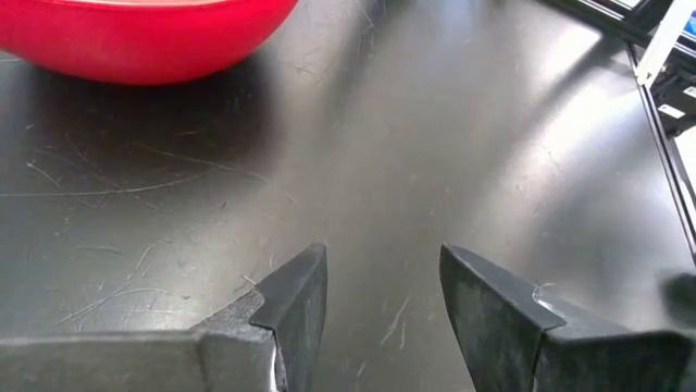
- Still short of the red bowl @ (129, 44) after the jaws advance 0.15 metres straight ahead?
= no
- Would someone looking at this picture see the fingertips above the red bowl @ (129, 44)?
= no
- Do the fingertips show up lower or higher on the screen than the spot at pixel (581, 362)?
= higher
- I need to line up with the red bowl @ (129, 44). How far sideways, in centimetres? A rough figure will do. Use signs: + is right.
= -12
